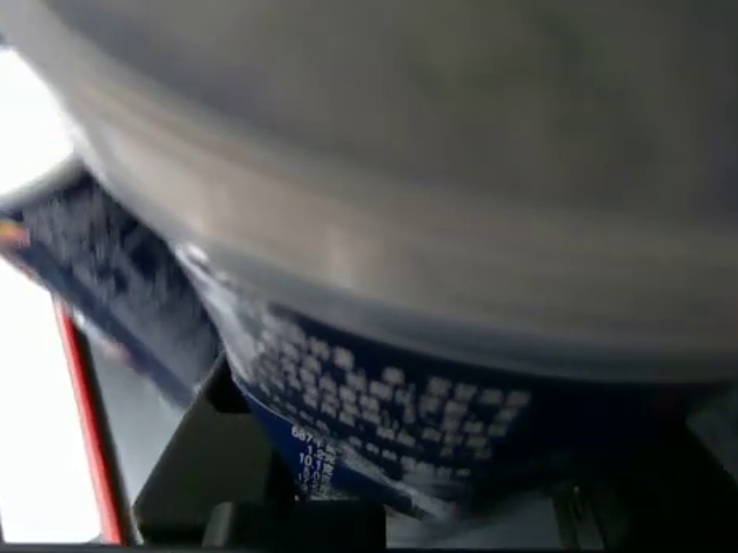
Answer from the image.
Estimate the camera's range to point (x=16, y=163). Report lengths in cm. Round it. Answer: 17
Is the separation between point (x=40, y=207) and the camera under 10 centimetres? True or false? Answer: false
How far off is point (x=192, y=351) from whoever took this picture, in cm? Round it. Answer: 26
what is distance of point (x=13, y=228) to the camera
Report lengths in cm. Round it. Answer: 17
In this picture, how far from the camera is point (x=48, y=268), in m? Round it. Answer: 0.19
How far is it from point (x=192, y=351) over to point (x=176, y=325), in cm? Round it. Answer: 2
